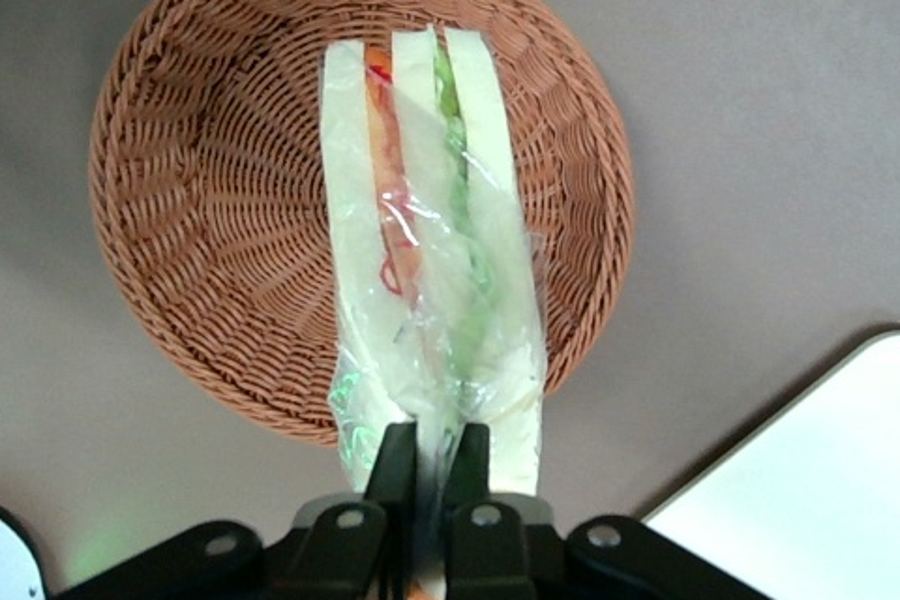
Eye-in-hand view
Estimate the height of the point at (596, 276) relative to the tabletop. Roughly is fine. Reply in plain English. Measured up from the tabletop, the point at (596, 276) is at 5 centimetres.
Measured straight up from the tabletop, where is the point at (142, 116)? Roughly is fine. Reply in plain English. Measured up from the tabletop, the point at (142, 116) is at 4 centimetres.
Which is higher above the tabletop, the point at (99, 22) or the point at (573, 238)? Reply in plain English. Of the point at (99, 22) and the point at (573, 238), the point at (573, 238) is higher.
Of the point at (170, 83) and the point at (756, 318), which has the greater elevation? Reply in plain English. The one that's higher is the point at (170, 83).
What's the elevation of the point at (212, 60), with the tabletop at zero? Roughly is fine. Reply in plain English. Relative to the tabletop, the height of the point at (212, 60) is 2 centimetres.
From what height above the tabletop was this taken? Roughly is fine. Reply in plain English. The lens's height over the tabletop is 42 centimetres.
